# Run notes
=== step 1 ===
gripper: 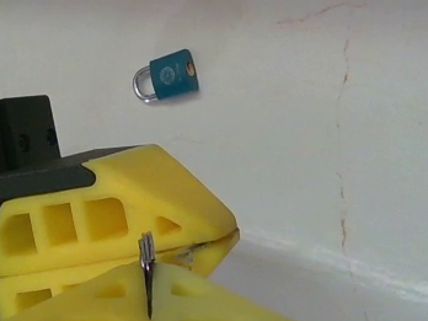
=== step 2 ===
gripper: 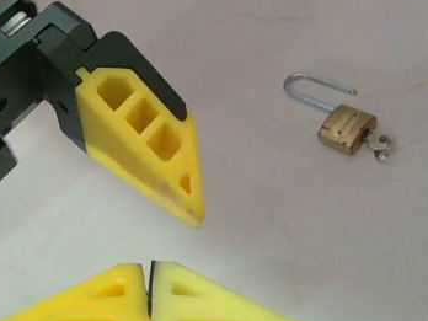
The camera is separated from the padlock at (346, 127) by 0.334 metres.
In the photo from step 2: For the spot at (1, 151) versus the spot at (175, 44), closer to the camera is the spot at (1, 151).
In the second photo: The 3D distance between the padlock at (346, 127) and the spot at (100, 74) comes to 0.217 metres.
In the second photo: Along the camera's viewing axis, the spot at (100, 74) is 0.156 metres out.
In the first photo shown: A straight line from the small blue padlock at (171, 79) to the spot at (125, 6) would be 0.061 metres long.
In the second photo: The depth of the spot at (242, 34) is 0.439 metres.
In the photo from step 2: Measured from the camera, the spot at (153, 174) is 0.164 metres away.
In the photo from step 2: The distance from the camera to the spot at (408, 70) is 0.355 metres.
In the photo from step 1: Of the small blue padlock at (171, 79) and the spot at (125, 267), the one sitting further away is the small blue padlock at (171, 79).
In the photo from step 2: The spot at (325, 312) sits 0.290 metres from the camera.
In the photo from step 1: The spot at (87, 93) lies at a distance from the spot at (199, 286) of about 0.259 metres.
